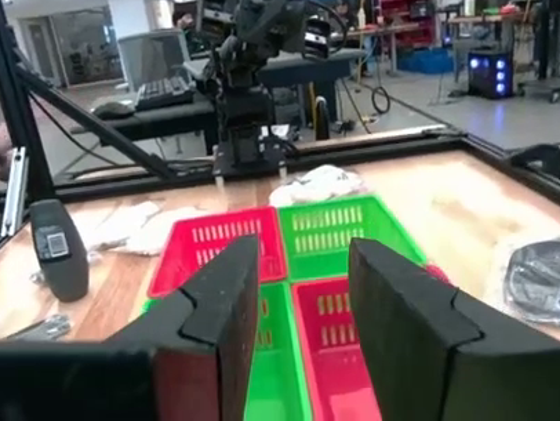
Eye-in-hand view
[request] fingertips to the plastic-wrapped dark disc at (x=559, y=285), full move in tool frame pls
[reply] 9.1 in right, 6.0 in down, 8.2 in forward.
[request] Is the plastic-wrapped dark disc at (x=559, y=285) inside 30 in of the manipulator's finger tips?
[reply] Yes.
